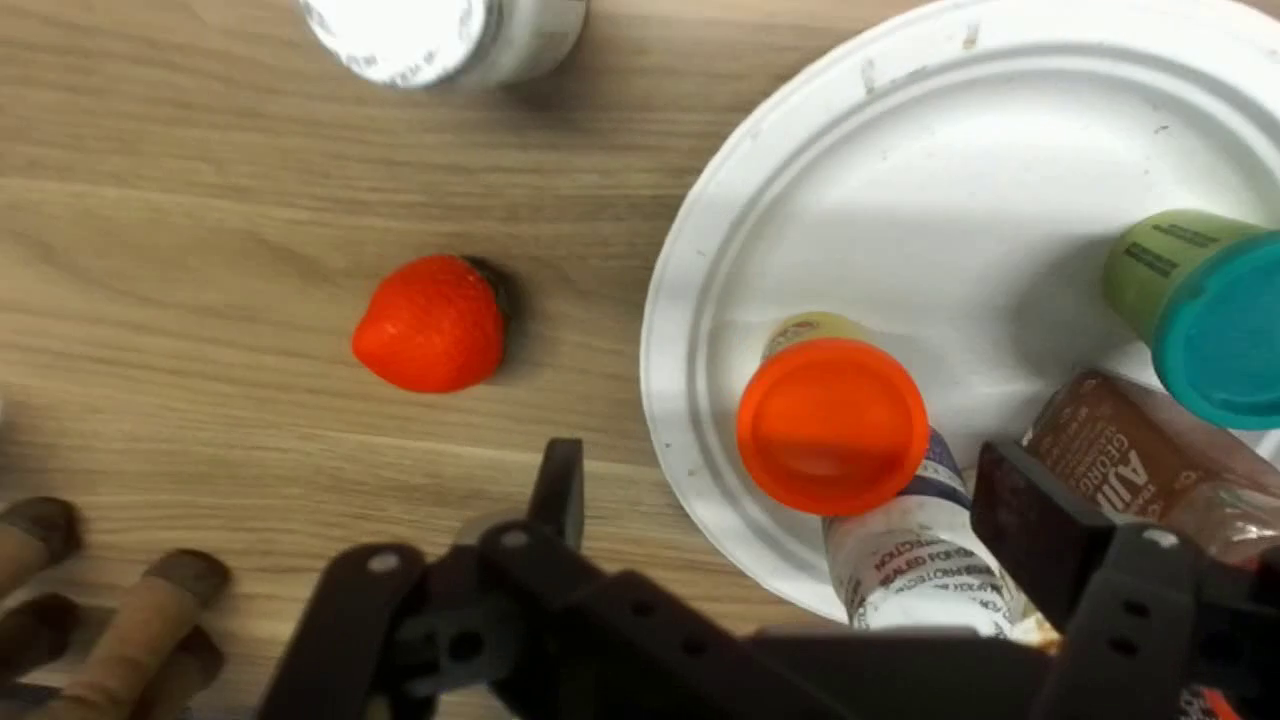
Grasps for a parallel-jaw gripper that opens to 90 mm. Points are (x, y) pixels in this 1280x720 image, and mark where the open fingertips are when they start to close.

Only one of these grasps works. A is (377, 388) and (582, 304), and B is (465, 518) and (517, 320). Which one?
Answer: A

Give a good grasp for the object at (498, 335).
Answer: [[380, 240], [527, 380]]

